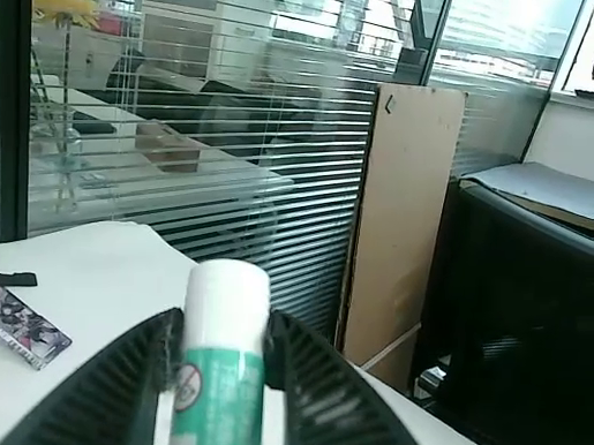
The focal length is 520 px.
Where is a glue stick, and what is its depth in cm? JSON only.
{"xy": [223, 401], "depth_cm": 11.7}
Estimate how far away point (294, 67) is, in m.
0.896
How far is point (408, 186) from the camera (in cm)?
112.4
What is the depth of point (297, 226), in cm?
106.5
